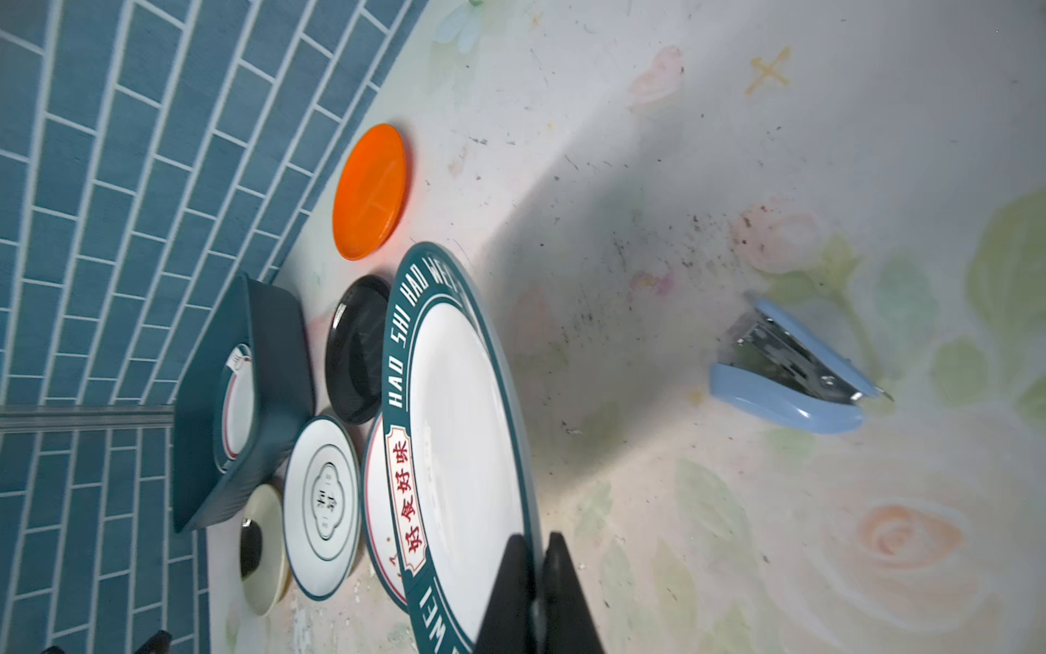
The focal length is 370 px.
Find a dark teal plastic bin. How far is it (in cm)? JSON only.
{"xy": [256, 319], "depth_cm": 46.4}
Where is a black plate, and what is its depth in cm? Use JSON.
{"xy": [354, 337], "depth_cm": 43.0}
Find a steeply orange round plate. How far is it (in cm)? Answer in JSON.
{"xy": [368, 198], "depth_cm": 45.6}
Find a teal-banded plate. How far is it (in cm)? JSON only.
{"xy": [463, 502], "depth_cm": 17.9}
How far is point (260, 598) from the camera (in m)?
0.495
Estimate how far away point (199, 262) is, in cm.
58.9
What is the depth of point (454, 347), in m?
0.176
